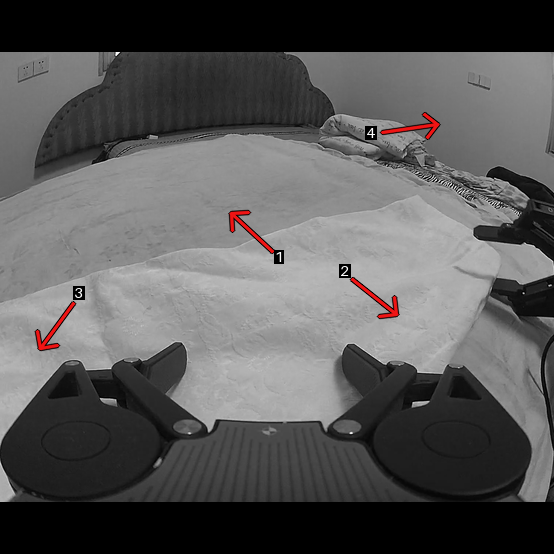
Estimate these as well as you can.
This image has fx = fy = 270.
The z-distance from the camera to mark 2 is 0.177 meters.
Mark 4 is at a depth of 1.470 meters.
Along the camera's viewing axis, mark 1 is 0.291 meters out.
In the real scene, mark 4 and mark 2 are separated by 2.004 meters, point to point.
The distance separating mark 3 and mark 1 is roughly 0.229 meters.
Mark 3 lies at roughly 0.117 meters from the camera.
